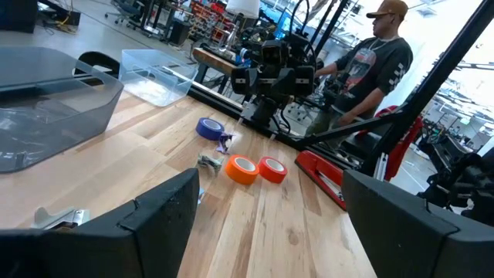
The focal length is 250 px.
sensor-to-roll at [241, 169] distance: 0.456 metres
